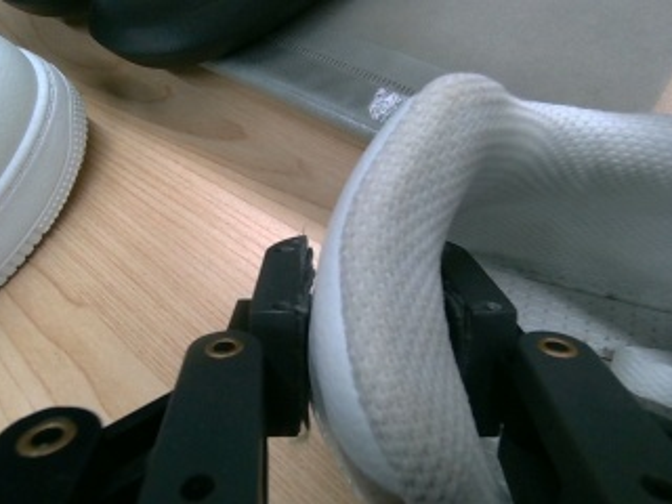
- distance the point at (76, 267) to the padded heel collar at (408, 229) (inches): 6.3
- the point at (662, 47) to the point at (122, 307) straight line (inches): 9.0
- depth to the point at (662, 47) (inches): 6.9
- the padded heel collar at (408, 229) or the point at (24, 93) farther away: point at (24, 93)
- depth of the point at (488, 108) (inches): 3.1
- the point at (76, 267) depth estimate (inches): 7.2
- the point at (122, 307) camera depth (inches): 6.7
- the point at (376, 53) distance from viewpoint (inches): 7.8
